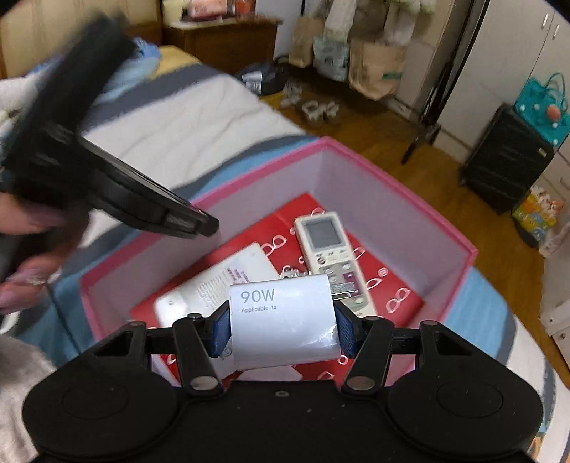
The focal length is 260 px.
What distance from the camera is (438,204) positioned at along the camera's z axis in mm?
1054

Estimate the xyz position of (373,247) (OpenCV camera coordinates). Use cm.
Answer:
(10.9, -0.1, 30.6)

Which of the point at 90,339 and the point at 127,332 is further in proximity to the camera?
the point at 90,339

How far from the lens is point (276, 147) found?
42.2cm

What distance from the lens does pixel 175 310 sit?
0.726 ft

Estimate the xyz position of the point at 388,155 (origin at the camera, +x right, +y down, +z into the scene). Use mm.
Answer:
(519, -453, 1173)

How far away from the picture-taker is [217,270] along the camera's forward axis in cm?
24.6

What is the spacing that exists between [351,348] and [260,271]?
0.519 feet

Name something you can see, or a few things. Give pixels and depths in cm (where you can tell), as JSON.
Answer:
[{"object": "white charger", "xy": [285, 321], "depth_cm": 11.8}, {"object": "remote", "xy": [331, 249], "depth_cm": 27.7}, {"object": "fuzzy grey sleeve", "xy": [14, 385]}]

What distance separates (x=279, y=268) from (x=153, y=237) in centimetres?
13.1

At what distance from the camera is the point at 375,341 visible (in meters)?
0.077

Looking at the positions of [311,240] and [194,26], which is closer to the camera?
[311,240]

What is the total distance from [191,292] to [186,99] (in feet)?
1.512

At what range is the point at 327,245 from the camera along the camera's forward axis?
10.96 inches

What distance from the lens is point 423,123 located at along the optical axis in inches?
52.18

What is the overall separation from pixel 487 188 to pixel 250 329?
1.478m

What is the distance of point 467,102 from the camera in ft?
3.245

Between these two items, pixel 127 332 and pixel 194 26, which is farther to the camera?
pixel 194 26
